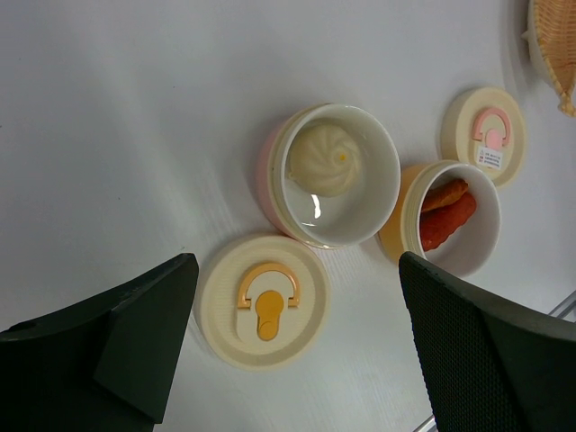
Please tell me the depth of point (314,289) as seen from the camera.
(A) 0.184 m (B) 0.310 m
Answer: (B) 0.310 m
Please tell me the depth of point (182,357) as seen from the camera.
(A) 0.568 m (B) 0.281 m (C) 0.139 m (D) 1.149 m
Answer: (B) 0.281 m
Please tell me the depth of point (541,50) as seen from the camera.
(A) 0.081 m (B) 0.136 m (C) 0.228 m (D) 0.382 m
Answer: (D) 0.382 m
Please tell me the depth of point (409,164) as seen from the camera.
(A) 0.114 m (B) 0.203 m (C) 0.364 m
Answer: (C) 0.364 m
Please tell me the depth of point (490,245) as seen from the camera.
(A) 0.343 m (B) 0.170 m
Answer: (A) 0.343 m
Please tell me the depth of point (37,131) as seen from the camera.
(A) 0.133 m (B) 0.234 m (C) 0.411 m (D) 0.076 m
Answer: (B) 0.234 m
